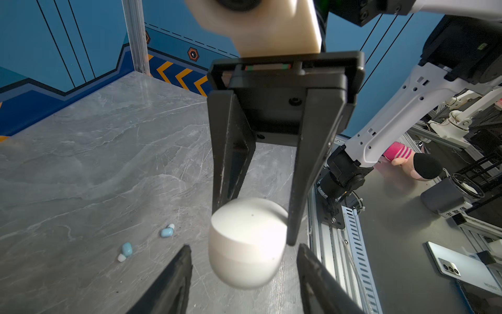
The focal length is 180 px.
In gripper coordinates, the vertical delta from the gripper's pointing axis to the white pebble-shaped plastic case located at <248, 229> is 2 centimetres up.
